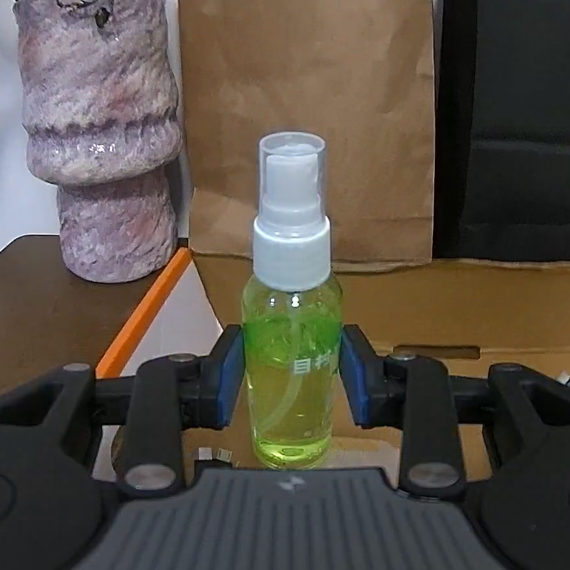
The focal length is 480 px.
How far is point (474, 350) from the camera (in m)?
0.299
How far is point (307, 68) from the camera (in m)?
0.356
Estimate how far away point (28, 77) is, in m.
0.314
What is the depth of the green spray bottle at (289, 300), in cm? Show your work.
True size ≈ 2.7 cm
Endpoints: (242, 301), (341, 299)
Apparent size = √((341 - 242)² + (301 - 299)²) = 99 px
Distance = focal length × true size / apparent size = 480 × 2.7 / 99 = 13.1 cm
